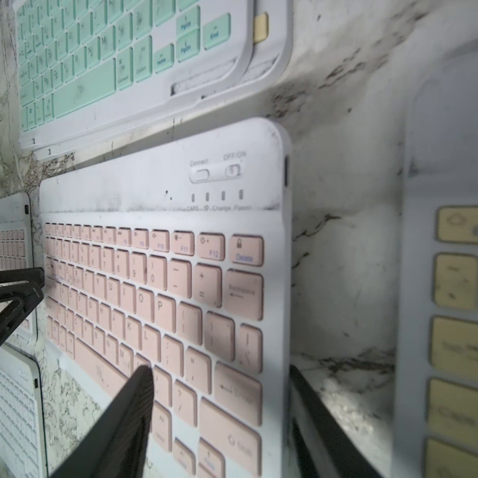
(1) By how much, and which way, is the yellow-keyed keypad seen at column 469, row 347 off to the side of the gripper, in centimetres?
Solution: right 7.1 centimetres
